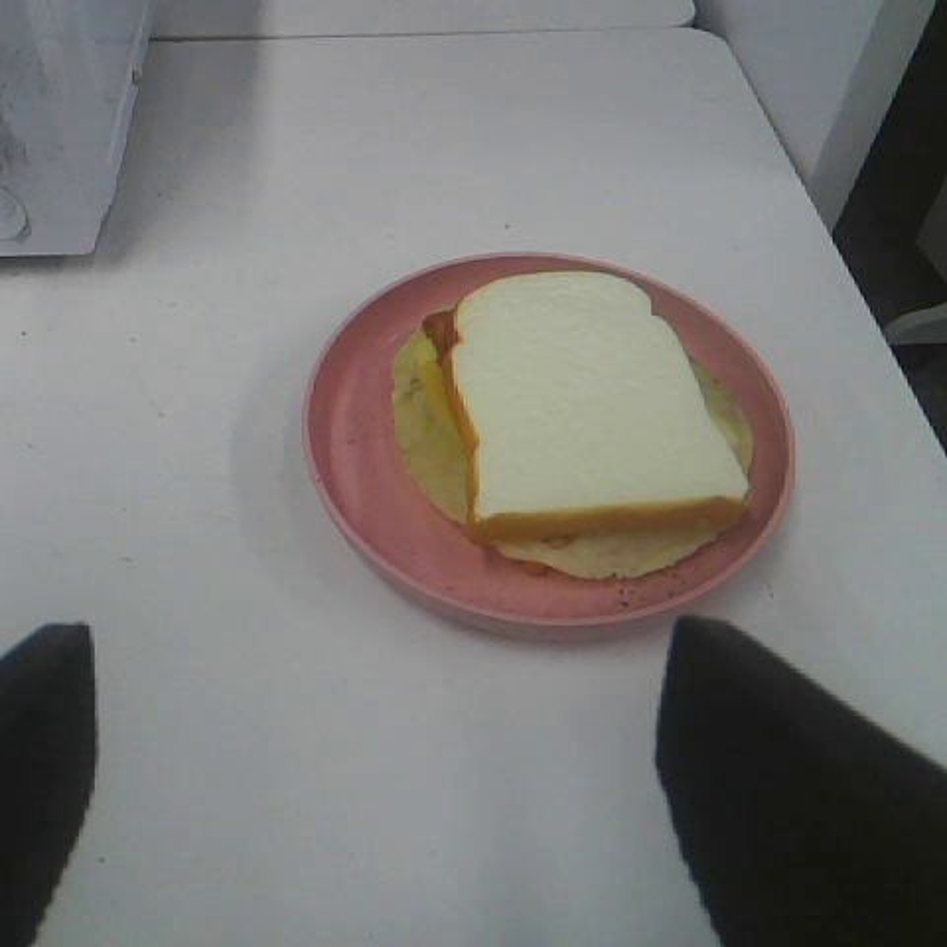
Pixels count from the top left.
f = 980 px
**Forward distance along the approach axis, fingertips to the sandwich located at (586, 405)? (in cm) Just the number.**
27.7

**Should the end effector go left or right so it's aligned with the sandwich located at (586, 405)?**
right

